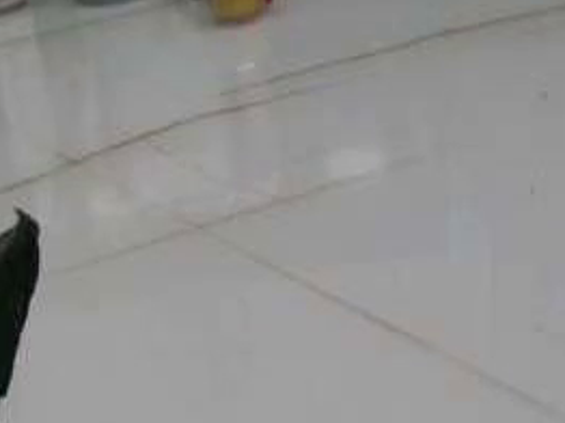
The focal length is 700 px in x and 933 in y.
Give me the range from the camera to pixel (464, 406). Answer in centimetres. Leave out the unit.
27.6
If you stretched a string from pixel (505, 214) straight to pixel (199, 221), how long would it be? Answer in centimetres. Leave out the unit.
16.8
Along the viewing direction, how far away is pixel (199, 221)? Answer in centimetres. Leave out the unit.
40.4
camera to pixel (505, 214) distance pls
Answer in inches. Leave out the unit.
14.6
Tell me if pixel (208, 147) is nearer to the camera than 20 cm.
no
